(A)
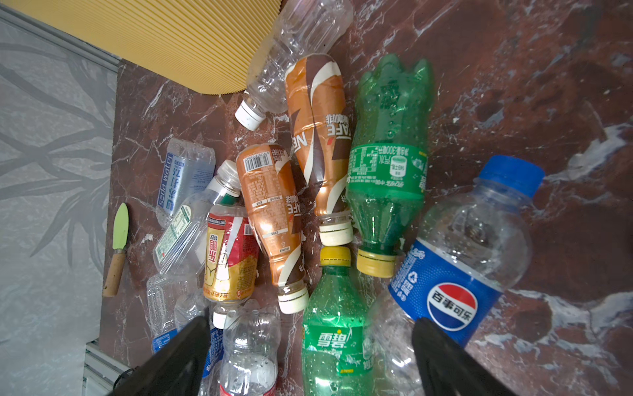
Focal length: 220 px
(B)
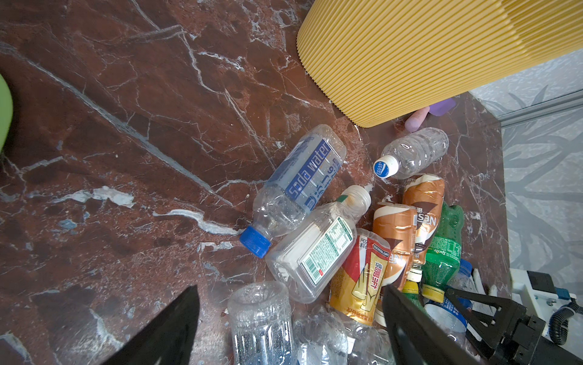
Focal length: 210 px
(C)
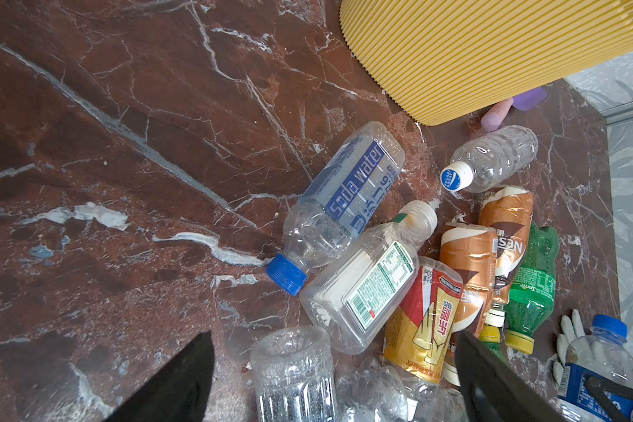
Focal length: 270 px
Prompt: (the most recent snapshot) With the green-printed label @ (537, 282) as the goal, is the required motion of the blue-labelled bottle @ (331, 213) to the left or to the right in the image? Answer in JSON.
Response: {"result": "right"}

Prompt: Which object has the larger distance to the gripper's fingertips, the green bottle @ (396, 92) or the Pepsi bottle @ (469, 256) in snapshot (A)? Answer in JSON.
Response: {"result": "green bottle"}

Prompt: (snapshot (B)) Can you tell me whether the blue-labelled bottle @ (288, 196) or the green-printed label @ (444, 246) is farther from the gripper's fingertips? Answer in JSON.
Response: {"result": "green-printed label"}

